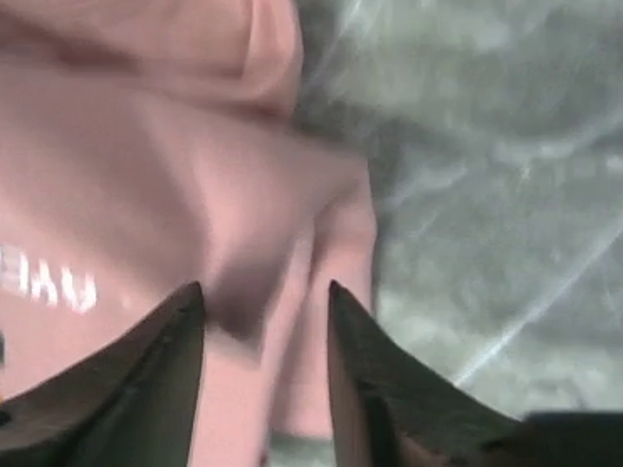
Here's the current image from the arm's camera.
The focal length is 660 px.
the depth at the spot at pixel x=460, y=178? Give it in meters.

About 0.197 m from the camera.

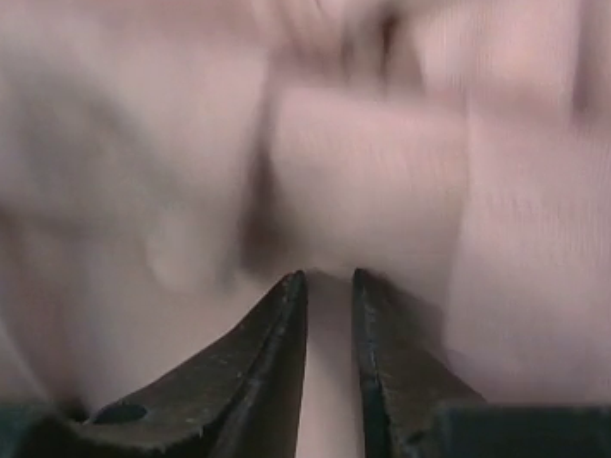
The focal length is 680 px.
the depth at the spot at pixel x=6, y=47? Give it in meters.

About 0.155 m from the camera.

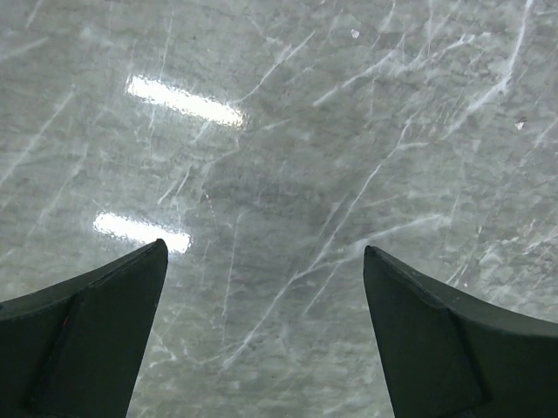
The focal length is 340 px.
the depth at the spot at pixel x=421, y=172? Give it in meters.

About 0.306 m from the camera.

